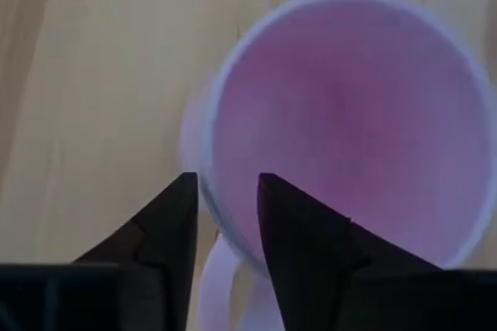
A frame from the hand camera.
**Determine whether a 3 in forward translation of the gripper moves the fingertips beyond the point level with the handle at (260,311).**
Yes.

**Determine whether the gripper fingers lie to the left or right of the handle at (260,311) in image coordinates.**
Left.

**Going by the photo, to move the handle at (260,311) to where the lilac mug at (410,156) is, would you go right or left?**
Right.

